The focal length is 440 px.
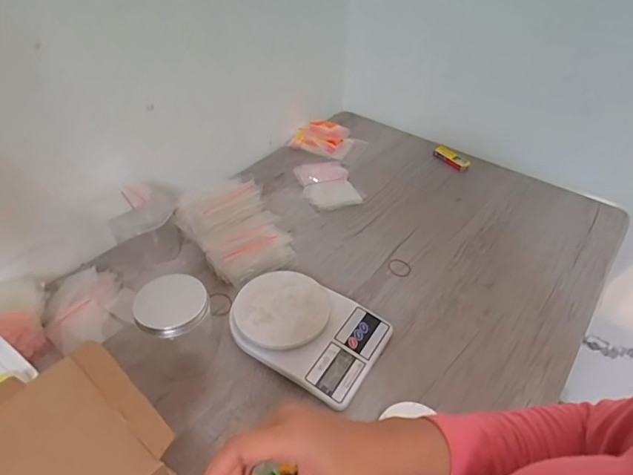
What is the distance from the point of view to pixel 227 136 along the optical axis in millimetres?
1010

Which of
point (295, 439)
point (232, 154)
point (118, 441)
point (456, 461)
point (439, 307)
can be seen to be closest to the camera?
point (295, 439)

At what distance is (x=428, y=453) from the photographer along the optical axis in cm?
29.9

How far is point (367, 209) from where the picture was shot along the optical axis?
86.4 centimetres

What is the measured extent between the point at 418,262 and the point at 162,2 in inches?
25.16

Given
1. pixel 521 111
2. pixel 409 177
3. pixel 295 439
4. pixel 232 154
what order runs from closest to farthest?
1. pixel 295 439
2. pixel 521 111
3. pixel 409 177
4. pixel 232 154

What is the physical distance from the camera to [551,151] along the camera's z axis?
897 mm

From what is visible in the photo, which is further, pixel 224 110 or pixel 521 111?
pixel 224 110

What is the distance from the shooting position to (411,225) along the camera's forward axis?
2.791 ft

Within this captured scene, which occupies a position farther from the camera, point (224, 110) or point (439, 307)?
point (224, 110)

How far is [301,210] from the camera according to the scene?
0.849 meters

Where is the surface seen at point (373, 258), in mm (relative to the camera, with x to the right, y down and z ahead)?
(99, 37, 770)

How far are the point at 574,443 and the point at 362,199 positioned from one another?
61.0cm

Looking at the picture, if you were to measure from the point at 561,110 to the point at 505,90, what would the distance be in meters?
0.095

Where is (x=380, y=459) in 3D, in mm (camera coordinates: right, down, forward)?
(41, 141, 280)

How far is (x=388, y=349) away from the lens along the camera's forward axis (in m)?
0.620

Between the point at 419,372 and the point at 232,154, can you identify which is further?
the point at 232,154

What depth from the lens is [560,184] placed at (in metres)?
0.981

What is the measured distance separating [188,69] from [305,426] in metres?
0.782

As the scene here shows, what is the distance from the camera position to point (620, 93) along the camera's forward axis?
0.660 meters

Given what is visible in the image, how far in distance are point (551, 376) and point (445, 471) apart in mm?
392

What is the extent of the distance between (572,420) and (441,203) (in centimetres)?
60.4

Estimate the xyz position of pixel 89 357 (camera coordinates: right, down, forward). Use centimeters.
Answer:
(-25.2, 13.3, 48.9)
